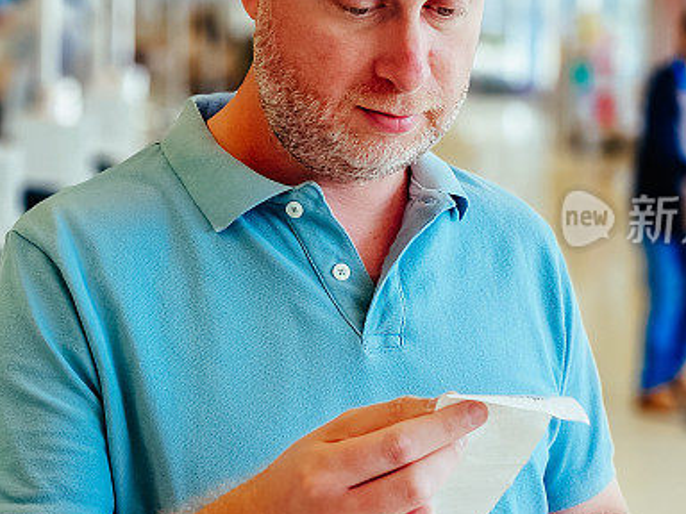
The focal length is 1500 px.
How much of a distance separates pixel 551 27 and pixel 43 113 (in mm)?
3023

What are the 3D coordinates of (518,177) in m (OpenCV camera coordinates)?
(0.26, -0.12, 2.22)

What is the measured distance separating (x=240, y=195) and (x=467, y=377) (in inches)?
9.8

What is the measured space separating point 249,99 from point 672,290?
4952 mm

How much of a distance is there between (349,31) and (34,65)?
6207 mm

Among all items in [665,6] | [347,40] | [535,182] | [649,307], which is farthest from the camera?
[665,6]

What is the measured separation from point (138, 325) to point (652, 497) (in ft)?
14.1

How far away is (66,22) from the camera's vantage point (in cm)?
760

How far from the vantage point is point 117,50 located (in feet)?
24.7

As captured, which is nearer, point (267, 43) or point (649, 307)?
point (267, 43)

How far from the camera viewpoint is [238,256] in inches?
49.8

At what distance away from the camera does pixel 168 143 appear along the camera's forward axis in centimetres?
135

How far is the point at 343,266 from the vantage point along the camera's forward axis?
1280 millimetres

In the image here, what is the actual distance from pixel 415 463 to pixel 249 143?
45 cm

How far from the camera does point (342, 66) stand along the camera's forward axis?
1.19 m

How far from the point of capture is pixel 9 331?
1.21 meters

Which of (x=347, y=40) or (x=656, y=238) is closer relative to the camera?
(x=347, y=40)

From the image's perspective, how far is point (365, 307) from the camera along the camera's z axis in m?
1.28

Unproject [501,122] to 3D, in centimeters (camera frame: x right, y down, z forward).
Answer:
(45, -38, 428)

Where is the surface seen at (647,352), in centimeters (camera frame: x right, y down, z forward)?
(126, 40, 635)

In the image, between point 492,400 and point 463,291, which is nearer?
point 492,400

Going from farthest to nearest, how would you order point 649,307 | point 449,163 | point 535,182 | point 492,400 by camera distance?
point 649,307
point 535,182
point 449,163
point 492,400

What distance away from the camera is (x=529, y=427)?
1.05m
